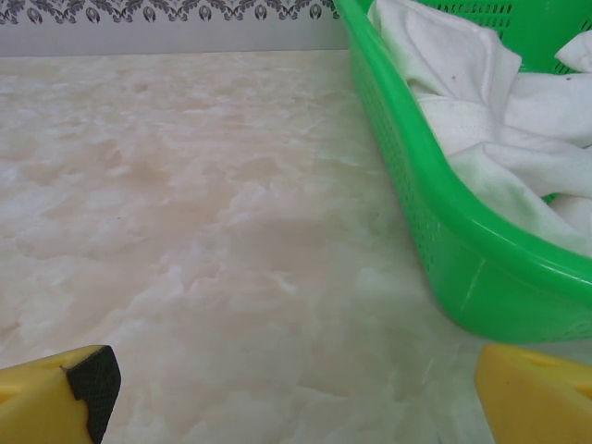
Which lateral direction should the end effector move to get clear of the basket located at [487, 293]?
left
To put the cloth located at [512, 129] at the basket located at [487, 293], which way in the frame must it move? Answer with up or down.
down
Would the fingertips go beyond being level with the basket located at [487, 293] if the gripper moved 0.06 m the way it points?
yes
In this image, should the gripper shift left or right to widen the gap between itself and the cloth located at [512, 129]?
left
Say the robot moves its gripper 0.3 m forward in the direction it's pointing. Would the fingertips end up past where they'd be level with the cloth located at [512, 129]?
yes
